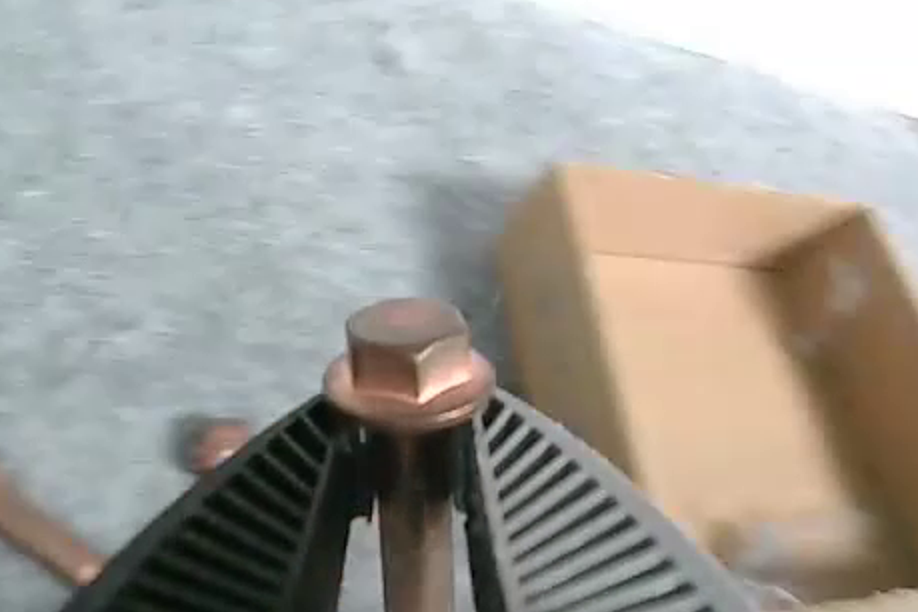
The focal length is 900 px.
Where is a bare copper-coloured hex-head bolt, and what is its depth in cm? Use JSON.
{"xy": [221, 437], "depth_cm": 25.8}
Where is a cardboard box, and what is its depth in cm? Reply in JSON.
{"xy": [727, 337], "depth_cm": 39.2}
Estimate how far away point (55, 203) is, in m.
0.301
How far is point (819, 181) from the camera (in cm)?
51.0
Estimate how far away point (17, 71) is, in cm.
32.9
